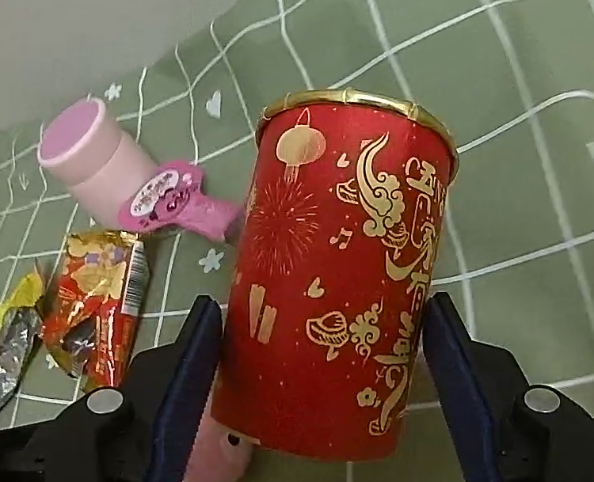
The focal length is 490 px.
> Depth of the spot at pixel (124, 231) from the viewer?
Maybe 24.1 cm.
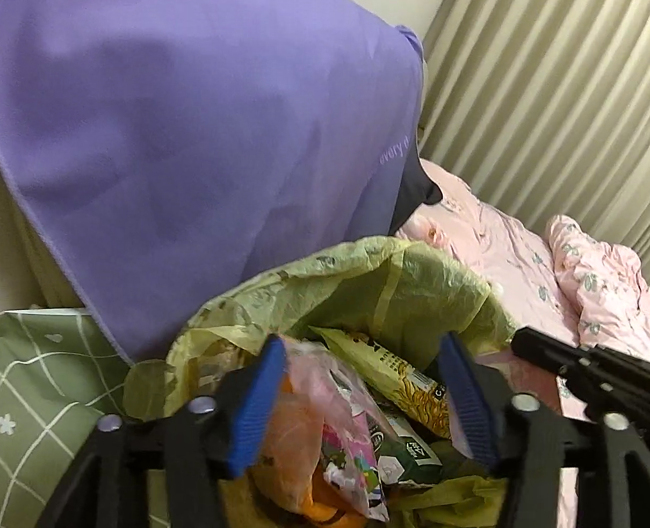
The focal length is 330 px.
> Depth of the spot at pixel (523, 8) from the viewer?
Maybe 106.9 cm.
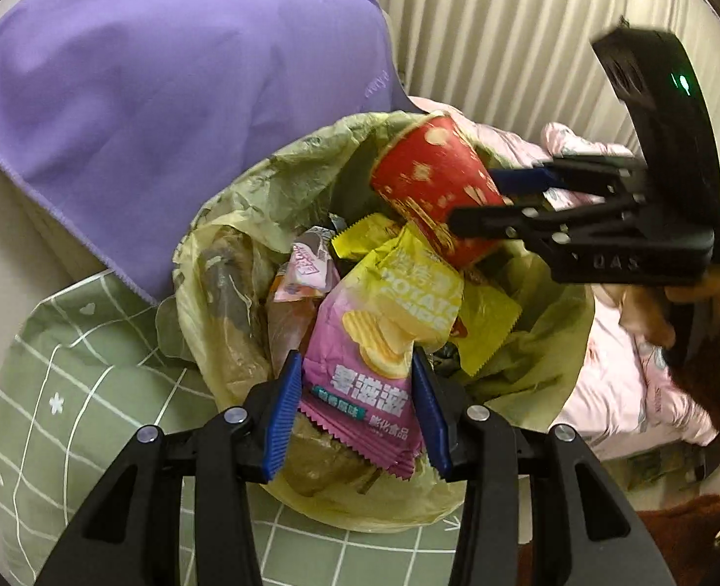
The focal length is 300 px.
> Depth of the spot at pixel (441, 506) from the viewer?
Maybe 10.2 cm.
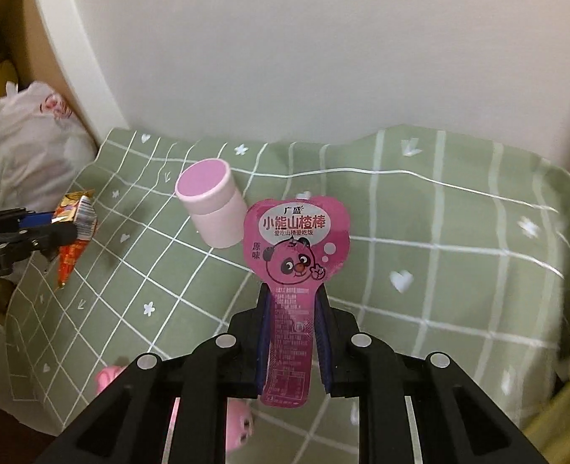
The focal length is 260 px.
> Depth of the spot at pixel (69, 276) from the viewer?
Maybe 24.3 cm.
